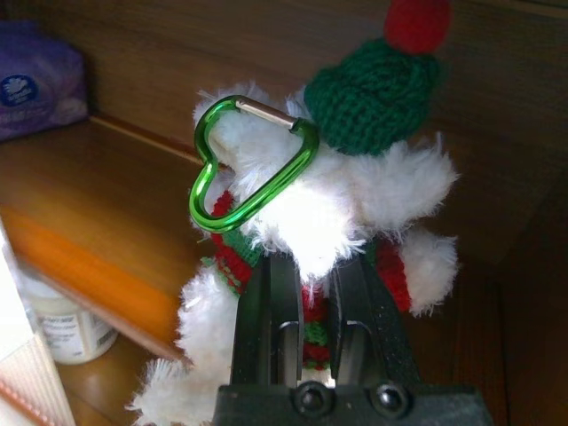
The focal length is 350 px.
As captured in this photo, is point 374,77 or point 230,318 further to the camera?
point 230,318

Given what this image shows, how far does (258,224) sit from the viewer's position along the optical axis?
0.09 m

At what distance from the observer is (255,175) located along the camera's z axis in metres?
0.09

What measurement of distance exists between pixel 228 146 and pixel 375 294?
0.06 m

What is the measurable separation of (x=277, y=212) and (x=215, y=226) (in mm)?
18

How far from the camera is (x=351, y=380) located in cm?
7.8

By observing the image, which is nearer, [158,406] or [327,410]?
[327,410]

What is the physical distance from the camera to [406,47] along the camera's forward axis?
0.263ft

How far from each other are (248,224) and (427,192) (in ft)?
0.16

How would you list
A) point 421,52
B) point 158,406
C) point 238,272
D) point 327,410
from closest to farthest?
point 327,410, point 421,52, point 238,272, point 158,406

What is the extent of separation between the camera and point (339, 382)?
0.268 feet

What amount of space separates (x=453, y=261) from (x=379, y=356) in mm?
50

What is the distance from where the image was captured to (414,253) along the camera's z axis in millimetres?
103

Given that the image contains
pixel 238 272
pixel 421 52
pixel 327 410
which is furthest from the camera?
pixel 238 272

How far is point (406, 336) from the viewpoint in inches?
2.86

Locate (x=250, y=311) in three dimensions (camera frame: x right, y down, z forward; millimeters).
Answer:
(-6, 22, 77)

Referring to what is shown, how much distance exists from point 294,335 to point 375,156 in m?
0.05

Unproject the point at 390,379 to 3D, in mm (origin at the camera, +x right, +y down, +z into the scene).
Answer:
(21, 31, 64)

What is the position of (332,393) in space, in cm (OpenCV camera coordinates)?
(0.9, 3.1, 5.9)

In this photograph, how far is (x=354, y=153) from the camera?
8.9 cm

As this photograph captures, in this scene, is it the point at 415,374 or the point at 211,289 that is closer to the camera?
the point at 415,374

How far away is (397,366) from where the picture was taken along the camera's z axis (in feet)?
0.22
